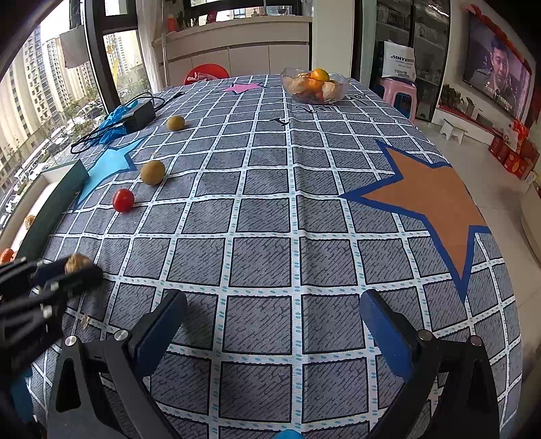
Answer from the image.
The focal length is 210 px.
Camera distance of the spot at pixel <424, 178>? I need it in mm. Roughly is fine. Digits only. 172
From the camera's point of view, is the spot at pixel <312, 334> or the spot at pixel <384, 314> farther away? spot at pixel <312, 334>
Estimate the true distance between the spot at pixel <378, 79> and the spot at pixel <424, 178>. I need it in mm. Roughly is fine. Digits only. 1589
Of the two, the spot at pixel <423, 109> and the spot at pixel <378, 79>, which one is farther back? spot at pixel <423, 109>
